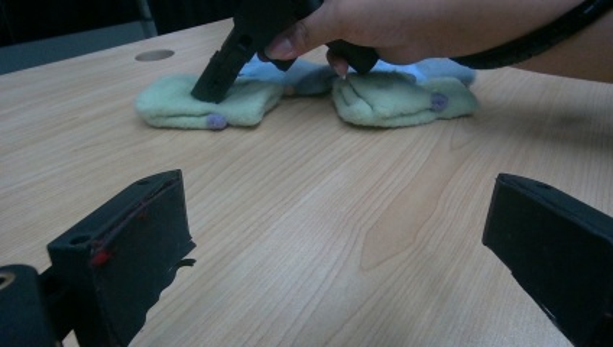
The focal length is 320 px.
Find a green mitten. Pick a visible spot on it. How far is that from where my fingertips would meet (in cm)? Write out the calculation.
Where the fingertips would meet: at (333, 194), depth ≈ 11.4 cm
Green mitten: at (382, 100), depth ≈ 24.3 cm
Ahead = object depth - fingertip depth = 24.3 - 11.4 = 12.9 cm
Right of the fingertips ≈ 4.9 cm
Down from the fingertips ≈ -6.4 cm
Straight-line distance = sqrt(ahead^2 + right^2 + down^2) = sqrt(12.9^2 + 4.9^2 + (-6.4)^2) = 15.2 cm
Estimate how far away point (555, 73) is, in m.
0.219
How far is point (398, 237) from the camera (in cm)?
16.4
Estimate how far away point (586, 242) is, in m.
0.064
